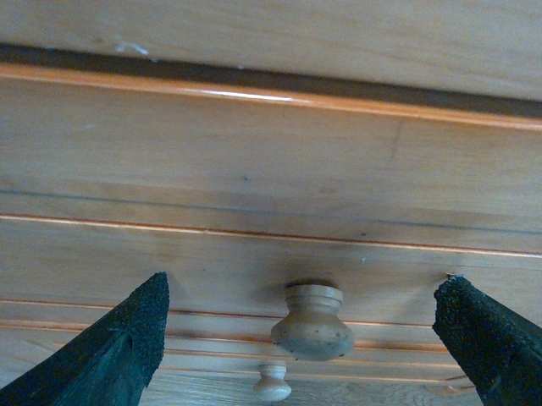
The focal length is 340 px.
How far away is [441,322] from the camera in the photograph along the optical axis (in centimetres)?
10.1

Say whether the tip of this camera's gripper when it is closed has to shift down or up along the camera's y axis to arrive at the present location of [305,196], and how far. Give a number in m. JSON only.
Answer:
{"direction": "up", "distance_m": 0.025}

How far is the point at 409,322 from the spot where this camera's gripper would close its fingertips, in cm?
6.3

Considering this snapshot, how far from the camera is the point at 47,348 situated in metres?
0.19

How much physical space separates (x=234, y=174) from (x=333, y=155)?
0.02m

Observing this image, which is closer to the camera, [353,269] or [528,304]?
[353,269]

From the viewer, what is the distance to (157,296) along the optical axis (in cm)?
8.8

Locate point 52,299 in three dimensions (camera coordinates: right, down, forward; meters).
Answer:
(-0.082, 0.034, 0.125)

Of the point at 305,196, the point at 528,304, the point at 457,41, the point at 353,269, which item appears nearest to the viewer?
the point at 457,41

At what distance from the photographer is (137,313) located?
79 mm

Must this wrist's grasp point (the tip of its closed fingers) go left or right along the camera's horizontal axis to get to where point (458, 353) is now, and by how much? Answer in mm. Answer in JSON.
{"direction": "right", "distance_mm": 44}

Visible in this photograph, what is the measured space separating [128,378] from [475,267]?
96 mm

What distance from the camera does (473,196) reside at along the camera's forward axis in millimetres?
68

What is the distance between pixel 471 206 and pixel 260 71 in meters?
0.05

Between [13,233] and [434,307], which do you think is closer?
[13,233]

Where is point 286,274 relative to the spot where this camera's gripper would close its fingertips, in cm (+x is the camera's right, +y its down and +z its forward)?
(-0.3, -0.2, 0.0)

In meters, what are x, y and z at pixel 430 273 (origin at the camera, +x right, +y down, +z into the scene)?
(0.047, 0.020, 0.099)

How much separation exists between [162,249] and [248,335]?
0.09m

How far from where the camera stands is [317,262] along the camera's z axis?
0.09m

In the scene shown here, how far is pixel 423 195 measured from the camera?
0.222ft

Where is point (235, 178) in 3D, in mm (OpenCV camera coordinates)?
(-7, -5, 65)

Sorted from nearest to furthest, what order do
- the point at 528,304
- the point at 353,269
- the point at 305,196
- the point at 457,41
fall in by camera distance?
1. the point at 457,41
2. the point at 305,196
3. the point at 353,269
4. the point at 528,304

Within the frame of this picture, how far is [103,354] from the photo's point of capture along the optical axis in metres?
0.07

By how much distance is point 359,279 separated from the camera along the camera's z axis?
103mm

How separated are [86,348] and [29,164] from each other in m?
0.04

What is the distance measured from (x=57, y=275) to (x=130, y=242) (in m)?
0.04

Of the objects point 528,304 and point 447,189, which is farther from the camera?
point 528,304
